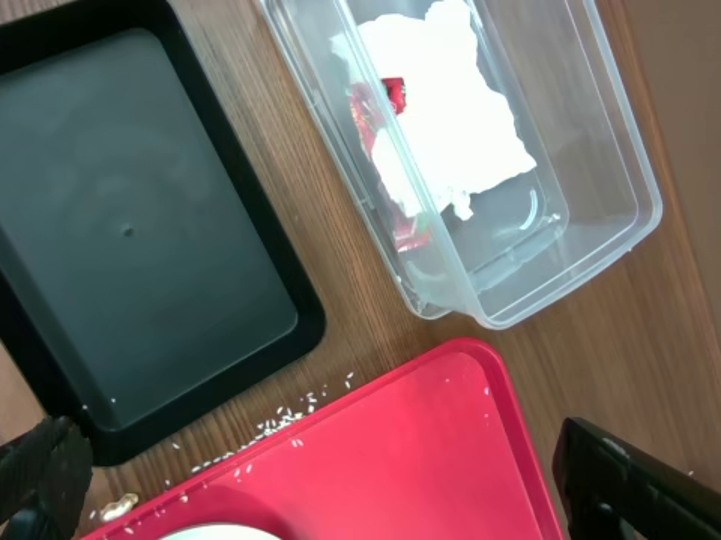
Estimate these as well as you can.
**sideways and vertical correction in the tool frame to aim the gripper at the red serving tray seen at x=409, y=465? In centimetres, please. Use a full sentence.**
In the gripper's frame, pointing the fingers straight at the red serving tray seen at x=409, y=465 calls for a shift of 7.5 cm right and 26.1 cm down.

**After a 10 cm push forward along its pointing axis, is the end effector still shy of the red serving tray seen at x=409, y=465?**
yes

